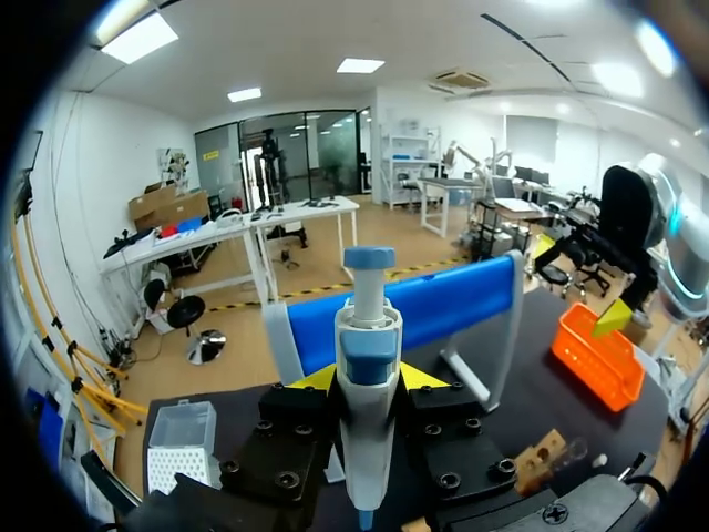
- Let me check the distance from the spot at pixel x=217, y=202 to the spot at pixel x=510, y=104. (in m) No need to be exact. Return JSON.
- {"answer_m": 6.1}
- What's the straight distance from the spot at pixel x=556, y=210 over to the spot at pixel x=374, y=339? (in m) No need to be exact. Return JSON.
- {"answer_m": 2.6}
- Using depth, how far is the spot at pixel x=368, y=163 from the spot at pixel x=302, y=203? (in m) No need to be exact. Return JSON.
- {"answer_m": 4.3}
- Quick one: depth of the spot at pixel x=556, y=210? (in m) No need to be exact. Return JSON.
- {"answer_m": 1.7}
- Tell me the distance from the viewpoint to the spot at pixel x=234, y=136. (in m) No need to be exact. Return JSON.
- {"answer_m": 4.0}
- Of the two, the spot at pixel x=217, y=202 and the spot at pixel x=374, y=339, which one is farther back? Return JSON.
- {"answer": "spot at pixel x=217, y=202"}
